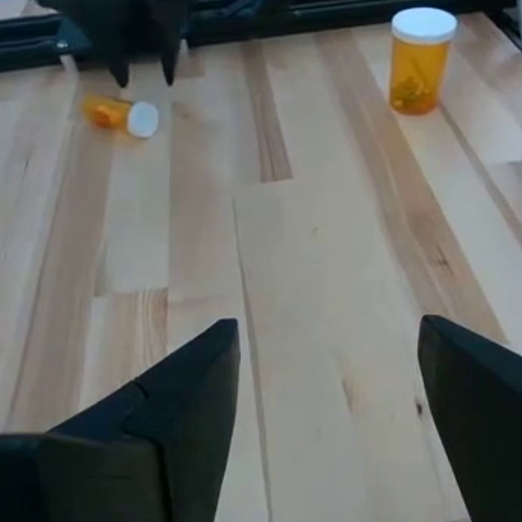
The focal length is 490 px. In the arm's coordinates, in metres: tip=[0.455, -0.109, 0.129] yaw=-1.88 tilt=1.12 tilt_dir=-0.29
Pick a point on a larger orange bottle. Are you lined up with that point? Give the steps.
Larger orange bottle: pixel (422, 61)
Where the gripper would land if it went straight down: (324, 517)
Gap right in the picture ~ 0.089 m
Gap up in the picture ~ 0.284 m
Picture right, in the arm's axes = (cos(yaw), sin(yaw)) = (cos(-1.88), sin(-1.88)) = (-0.304, -0.953)
Picture up, in the arm's axes = (-sin(yaw), cos(yaw)) = (0.953, -0.304)
Move = gap right * picture right + gap up * picture up = 0.089 * (-0.304, -0.953) + 0.284 * (0.953, -0.304) = (0.244, -0.171) m
New position = tip + move = (0.455, -0.109) + (0.244, -0.171) = (0.699, -0.280) m
Distance to move = sqrt(0.244**2 + (-0.171)**2) = 0.298 m
Lined up (within 0.02 m)? 0.298 >= 0.02, so no
